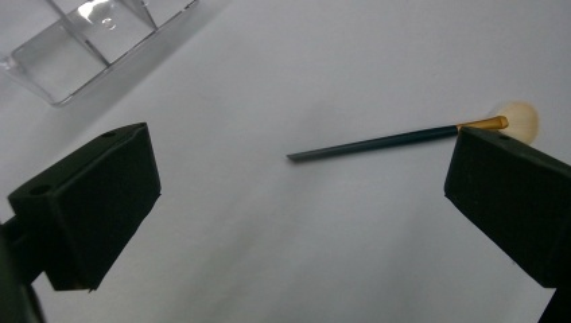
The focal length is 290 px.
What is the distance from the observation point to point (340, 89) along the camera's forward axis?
19.8 cm

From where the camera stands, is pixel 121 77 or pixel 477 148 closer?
pixel 477 148

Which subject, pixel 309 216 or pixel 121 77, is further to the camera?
pixel 121 77

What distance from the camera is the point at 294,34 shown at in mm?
211

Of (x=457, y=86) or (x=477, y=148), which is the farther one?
(x=457, y=86)

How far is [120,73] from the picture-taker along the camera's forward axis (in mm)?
198

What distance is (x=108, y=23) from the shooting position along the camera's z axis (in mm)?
208

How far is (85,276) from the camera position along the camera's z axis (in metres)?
0.062

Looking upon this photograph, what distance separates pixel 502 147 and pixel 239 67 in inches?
6.59

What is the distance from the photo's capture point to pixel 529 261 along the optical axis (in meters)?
0.068

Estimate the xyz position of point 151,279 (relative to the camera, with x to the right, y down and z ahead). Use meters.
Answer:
(-0.073, 0.064, 0.159)

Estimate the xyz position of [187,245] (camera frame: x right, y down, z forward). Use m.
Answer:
(-0.055, 0.047, 0.165)

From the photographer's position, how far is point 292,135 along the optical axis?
0.187 m

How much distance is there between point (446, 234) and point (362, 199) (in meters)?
0.052

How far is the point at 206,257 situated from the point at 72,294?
7.3 cm

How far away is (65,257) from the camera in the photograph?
0.059 metres

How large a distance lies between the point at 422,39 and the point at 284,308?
0.205 m
